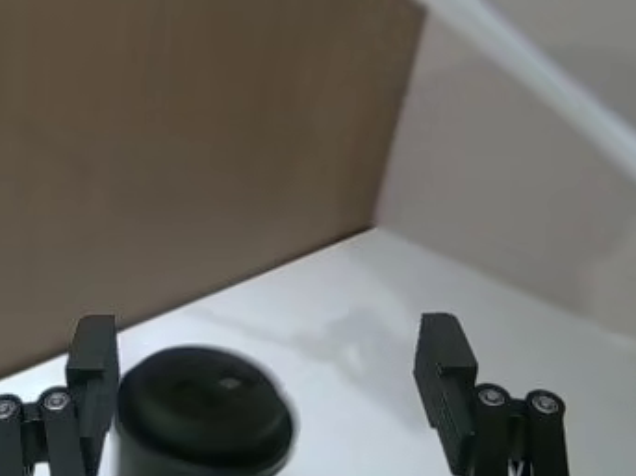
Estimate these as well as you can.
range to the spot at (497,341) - 71.0 cm
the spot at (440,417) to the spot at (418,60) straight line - 69.1 cm
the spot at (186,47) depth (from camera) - 49.1 cm
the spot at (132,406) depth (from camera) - 31.2 cm
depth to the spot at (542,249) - 80.2 cm
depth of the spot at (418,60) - 80.3 cm
